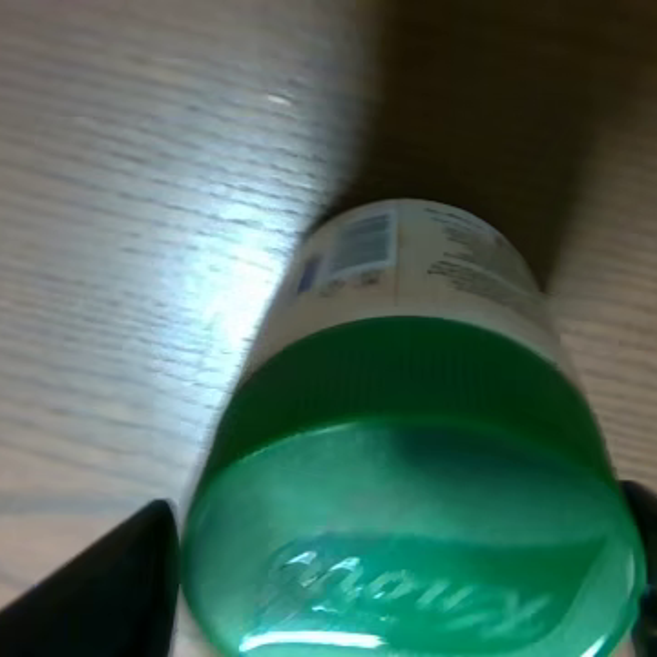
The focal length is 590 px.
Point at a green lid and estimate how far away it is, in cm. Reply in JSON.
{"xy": [411, 528], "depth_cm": 7.4}
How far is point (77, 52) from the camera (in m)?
0.125
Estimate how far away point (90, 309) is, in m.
0.157
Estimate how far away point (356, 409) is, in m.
0.071
